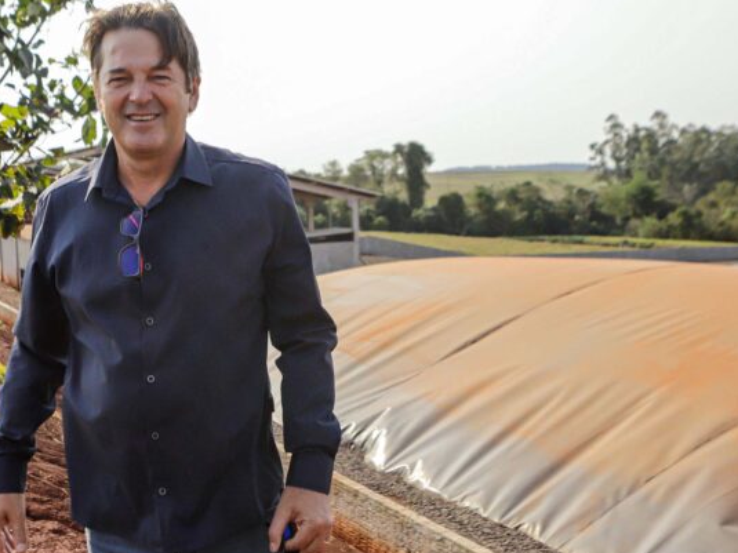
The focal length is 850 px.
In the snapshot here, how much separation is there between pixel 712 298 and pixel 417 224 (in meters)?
46.1

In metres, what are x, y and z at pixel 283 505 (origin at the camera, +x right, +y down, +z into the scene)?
(-0.16, 0.42, 1.56)

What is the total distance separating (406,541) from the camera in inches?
193

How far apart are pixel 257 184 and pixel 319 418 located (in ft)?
1.53

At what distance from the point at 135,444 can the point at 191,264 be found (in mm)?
357

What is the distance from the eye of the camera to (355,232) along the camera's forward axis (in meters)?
23.4

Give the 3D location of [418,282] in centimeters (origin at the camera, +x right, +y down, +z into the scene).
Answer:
(53, 6, 926)

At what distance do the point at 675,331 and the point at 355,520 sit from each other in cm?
272

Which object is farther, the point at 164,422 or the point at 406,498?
the point at 406,498

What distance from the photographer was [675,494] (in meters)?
4.56

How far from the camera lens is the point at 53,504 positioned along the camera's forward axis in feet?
13.9

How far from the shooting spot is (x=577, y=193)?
56.3 metres

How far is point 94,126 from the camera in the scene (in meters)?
3.74

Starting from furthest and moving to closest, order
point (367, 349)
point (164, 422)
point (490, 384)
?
1. point (367, 349)
2. point (490, 384)
3. point (164, 422)

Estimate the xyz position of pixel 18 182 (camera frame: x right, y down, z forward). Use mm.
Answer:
(-1543, -412, 3651)

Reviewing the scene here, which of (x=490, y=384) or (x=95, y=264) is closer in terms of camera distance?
(x=95, y=264)

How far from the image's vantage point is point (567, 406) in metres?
5.72

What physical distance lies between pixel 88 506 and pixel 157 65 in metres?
0.86

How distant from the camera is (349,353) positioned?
26.1 ft

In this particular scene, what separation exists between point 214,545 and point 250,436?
0.70ft

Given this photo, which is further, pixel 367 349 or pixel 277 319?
pixel 367 349

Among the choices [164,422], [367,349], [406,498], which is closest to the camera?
[164,422]

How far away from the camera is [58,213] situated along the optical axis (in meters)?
1.67
